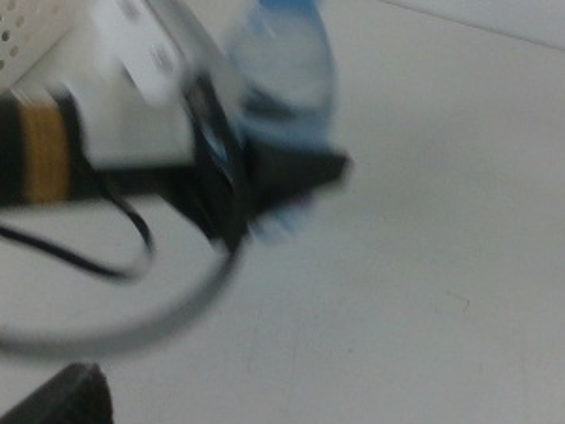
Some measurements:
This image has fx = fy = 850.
Prompt: i need the depth for the bottle at (x=284, y=62)
Response: It's roughly 40.6 cm from the lens.

Prompt: From the viewpoint of this shot, is the spot at pixel (x=406, y=201) under 20 cm away?
Response: No

Prompt: So which is further, the spot at pixel (x=211, y=216) or the spot at pixel (x=385, y=57)?
Response: The spot at pixel (x=385, y=57) is further.

Prompt: How far is the spot at pixel (x=539, y=284) from me, looking through this camera?
Response: 50.4 cm from the camera.

Prompt: Which one is farther, camera-wise: the spot at pixel (x=201, y=396) or the spot at pixel (x=368, y=154)?
Response: The farther one is the spot at pixel (x=368, y=154).

Prompt: Length of the straight line joining the spot at pixel (x=201, y=396) and the bottle at (x=284, y=62)?
Response: Straight line: 20.0 cm.

Prompt: dist the spot at pixel (x=539, y=284) to the spot at pixel (x=368, y=154)?
Response: The distance is about 14.4 cm.

Prompt: Estimate the distance between the camera and the spot at pixel (x=541, y=156).
Response: The camera is 55.8 cm from the spot at pixel (x=541, y=156).

